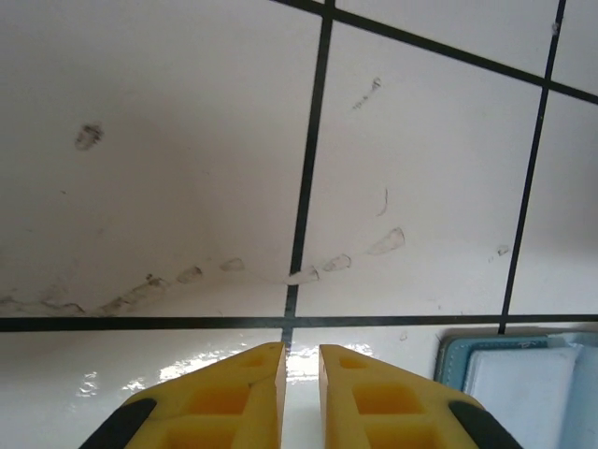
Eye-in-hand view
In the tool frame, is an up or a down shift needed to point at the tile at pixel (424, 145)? up
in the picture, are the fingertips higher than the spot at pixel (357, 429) yes
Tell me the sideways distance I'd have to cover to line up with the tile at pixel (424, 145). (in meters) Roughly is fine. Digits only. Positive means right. 0.04
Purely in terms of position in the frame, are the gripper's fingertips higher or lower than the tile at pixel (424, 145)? lower
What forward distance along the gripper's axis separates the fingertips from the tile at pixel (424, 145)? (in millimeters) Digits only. 64
